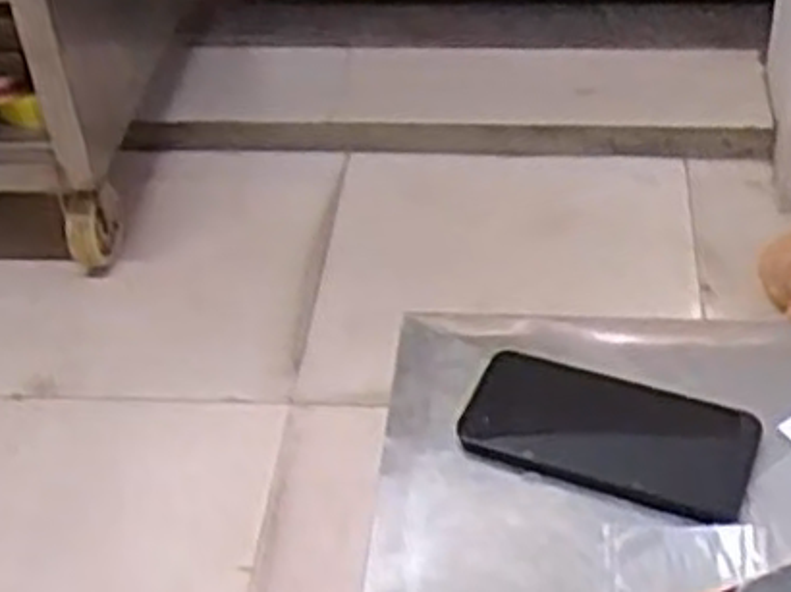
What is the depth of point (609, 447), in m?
0.688
